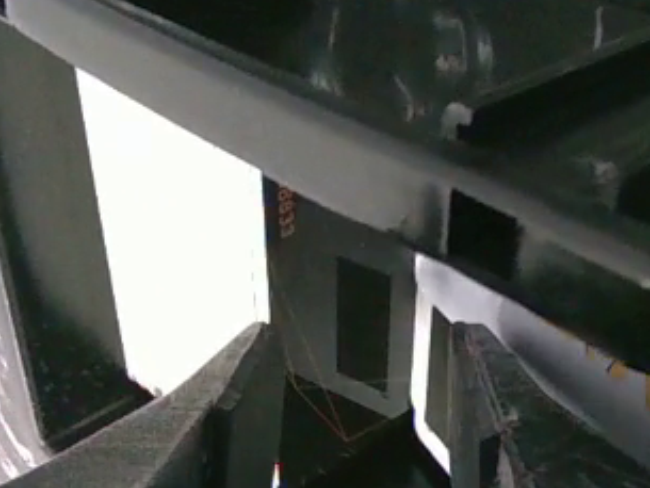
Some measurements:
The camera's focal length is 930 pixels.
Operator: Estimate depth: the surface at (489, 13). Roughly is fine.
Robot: 0.14 metres.
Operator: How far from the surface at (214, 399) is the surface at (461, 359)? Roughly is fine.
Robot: roughly 0.04 metres
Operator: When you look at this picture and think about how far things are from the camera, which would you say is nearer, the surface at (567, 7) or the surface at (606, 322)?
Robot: The surface at (606, 322) is nearer the lens.
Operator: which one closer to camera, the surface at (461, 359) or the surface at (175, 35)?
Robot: The surface at (175, 35) sits closer.
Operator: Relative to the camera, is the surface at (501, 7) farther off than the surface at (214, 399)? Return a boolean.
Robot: true
